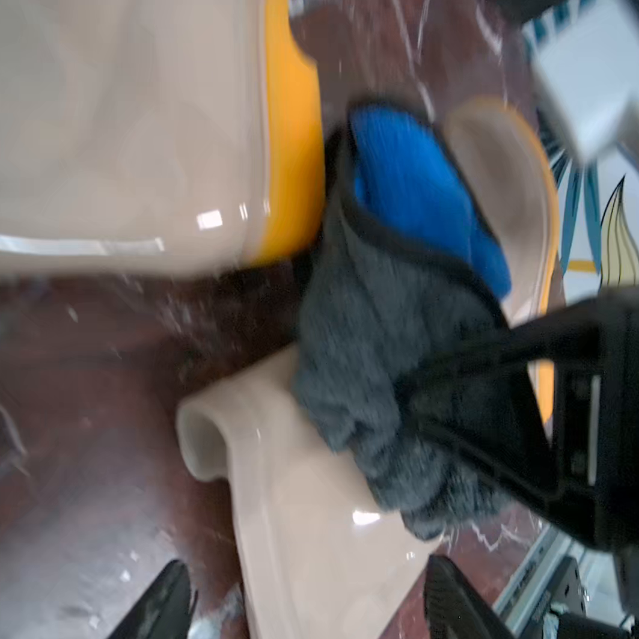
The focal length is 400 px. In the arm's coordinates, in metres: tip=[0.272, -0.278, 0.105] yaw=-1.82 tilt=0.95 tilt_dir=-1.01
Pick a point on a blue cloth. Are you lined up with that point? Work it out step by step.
Blue cloth: pixel (411, 189)
Where the gripper would land if lowered straight down: (148, 510)
Gap right in the picture ≈ 0.043 m
Gap up in the picture ≈ 0.104 m
Picture right, in the arm's axes = (cos(yaw), sin(yaw)) = (cos(-1.82), sin(-1.82)) = (-0.247, -0.969)
Picture up, in the arm's axes = (-sin(yaw), cos(yaw)) = (0.969, -0.247)
Move = gap right * picture right + gap up * picture up = 0.043 * (-0.247, -0.969) + 0.104 * (0.969, -0.247) = (0.090, -0.067) m
Target = tip + move = (0.272, -0.278) + (0.090, -0.067) = (0.362, -0.345) m
Distance to move = sqrt(0.090^2 + (-0.067)^2) = 0.112 m
Lined up (within 0.02 m)? 0.112 >= 0.02, so no
